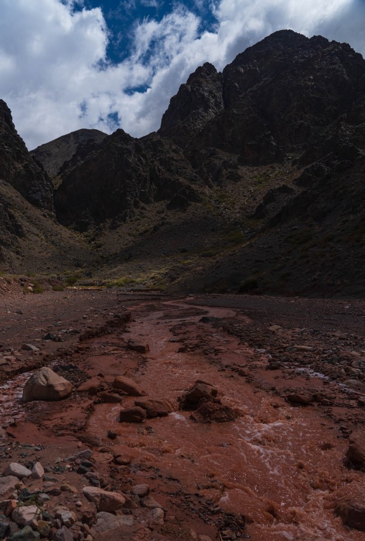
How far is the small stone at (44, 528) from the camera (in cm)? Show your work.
Edges: (43, 520), (43, 538)
Actual span: about 16.4 cm
Span in pixels = 538 - 520 = 18 px
Focal length: about 360 px
Depth = focal length * actual span / span in pixels = 360 * 16.4 / 18 = 328.0 cm
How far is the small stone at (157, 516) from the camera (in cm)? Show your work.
Edges: (158, 507), (158, 525)
Actual span: about 20.7 cm
Span in pixels = 525 - 507 = 18 px
Depth = focal length * actual span / span in pixels = 360 * 20.7 / 18 = 414.0 cm
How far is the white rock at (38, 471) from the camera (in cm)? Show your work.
Edges: (38, 461), (38, 479)
Actual span: about 21.1 cm
Span in pixels = 479 - 461 = 18 px
Depth = focal length * actual span / span in pixels = 360 * 21.1 / 18 = 422.0 cm
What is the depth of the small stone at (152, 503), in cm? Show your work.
Edges: (141, 499), (163, 508)
Actual span: about 28.8 cm
Span in pixels = sqrt((163 - 141)^2 + (508 - 499)^2) = 24 px
Depth = focal length * actual span / span in pixels = 360 * 28.8 / 24 = 432.0 cm
